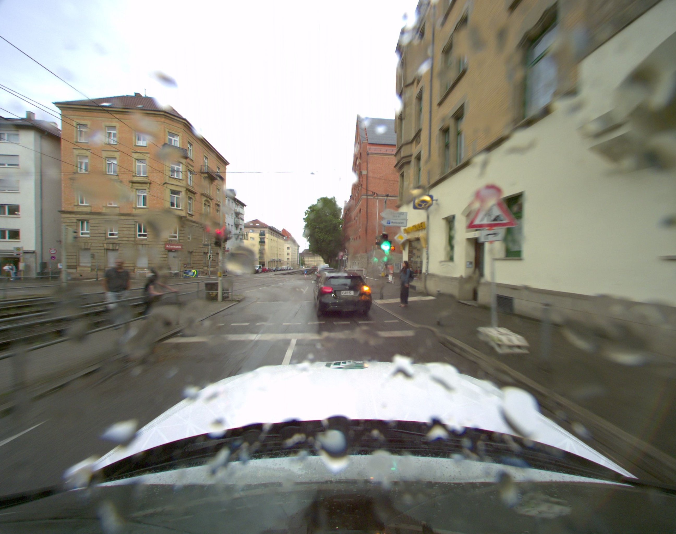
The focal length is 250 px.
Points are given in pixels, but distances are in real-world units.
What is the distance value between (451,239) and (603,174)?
599 centimetres

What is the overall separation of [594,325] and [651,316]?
90cm

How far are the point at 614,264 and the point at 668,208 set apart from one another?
109cm

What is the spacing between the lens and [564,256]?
541 centimetres

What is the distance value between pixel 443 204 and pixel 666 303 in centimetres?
775

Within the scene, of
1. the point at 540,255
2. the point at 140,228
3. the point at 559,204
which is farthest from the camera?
the point at 140,228

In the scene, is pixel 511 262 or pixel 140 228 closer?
pixel 511 262

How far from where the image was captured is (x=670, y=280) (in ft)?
12.4

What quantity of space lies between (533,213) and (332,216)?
58.9 m

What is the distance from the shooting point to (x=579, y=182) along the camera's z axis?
5.11 m

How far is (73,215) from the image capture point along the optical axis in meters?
29.4

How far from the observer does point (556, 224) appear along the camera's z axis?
18.5ft

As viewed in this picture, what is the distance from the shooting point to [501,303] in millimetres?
7200

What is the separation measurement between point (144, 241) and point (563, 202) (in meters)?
37.6

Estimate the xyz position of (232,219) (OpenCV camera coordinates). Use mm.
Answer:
(-25835, -10652, 59269)

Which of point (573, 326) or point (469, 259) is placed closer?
point (573, 326)

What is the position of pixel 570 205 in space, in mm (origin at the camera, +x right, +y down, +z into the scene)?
(4756, -1246, 5286)

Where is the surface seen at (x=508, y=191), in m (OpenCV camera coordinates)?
(4.64, -2.04, 7.07)

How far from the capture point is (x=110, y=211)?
29724mm

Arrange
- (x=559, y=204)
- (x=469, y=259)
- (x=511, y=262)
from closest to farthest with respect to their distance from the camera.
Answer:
(x=559, y=204), (x=511, y=262), (x=469, y=259)

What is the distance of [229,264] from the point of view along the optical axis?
191 ft

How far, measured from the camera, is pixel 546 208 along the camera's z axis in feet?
19.3

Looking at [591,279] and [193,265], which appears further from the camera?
[193,265]
